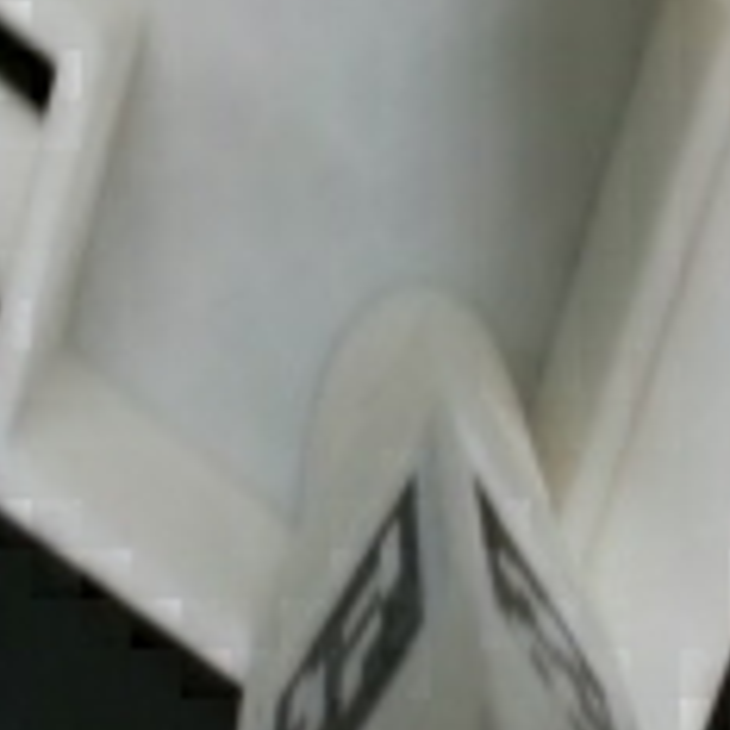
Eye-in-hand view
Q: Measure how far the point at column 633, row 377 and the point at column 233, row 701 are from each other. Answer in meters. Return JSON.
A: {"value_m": 0.071}
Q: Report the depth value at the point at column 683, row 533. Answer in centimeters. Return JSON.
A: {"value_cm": 12.4}
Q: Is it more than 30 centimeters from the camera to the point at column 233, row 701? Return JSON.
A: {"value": false}
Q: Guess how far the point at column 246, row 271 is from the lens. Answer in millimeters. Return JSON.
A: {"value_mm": 145}
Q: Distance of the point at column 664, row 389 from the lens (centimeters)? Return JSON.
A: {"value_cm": 12.1}
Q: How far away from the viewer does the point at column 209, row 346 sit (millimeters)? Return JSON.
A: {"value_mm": 147}
